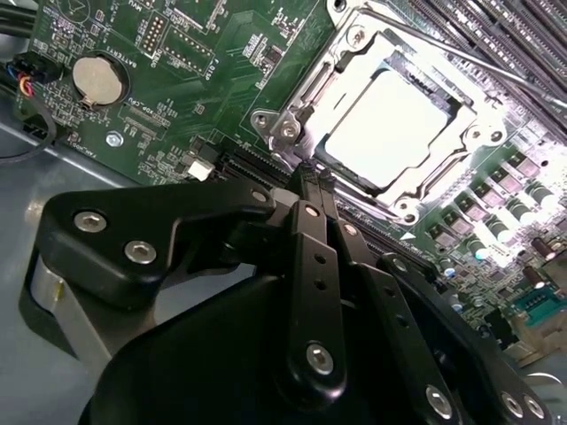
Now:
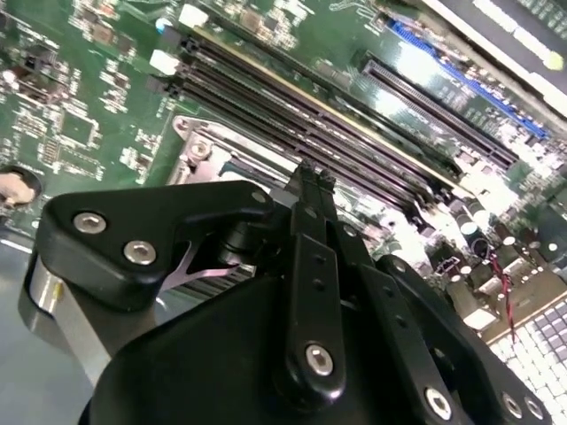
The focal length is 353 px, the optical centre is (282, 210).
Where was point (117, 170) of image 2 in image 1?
[234, 67]
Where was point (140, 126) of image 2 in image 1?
[283, 3]
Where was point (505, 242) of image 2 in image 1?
out of view
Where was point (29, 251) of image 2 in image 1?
[95, 175]
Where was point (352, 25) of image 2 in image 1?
out of view
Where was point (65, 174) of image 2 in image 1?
[164, 68]
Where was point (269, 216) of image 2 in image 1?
on the gripper
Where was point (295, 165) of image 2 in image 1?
[462, 73]
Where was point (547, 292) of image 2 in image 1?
out of view
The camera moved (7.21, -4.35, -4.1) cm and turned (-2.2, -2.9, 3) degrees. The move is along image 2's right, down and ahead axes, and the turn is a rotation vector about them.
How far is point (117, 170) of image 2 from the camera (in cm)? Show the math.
Match in image 1: (234, 67)
Lens distortion: small
With the camera's turn undone = (234, 67) rotated by (2.2, 2.9, -3) degrees = (244, 54)
Disparity in x = 244 - 117 = 127 px
Pixels from centre = 244 - 282 = -38 px
Depth = (focal length · move right - pixels from centre · move ahead) / disparity = (353 · 7.21 - (-38) · (-4.1)) / 127 = (2545.13 - 155.8) / 127 = 2389.33 / 127 = 18.8 cm
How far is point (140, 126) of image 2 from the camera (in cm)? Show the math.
Match in image 1: (283, 3)
Lens distortion: small
With the camera's turn undone = (283, 3) rotated by (2.2, 2.9, -3) degrees = (290, -16)
Disparity in x = 290 - 140 = 150 px
Pixels from centre = 290 - 282 = 8 px
Depth = (focal length · move right - pixels from centre · move ahead) / disparity = (353 · 7.21 - 8 · (-4.1)) / 150 = (2545.13 - (-32.8)) / 150 = 2577.93 / 150 = 17.2 cm
